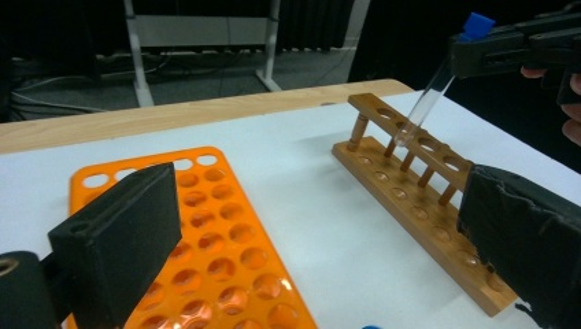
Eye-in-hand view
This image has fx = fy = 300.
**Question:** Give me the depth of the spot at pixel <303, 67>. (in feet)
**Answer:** 7.5

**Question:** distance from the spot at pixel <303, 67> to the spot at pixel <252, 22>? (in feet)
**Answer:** 2.2

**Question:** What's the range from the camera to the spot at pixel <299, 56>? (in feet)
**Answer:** 8.0

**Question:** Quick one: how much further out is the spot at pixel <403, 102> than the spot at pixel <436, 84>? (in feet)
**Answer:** 1.1

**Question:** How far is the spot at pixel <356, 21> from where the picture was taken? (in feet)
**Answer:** 8.7

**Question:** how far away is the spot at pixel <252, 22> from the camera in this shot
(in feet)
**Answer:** 5.6

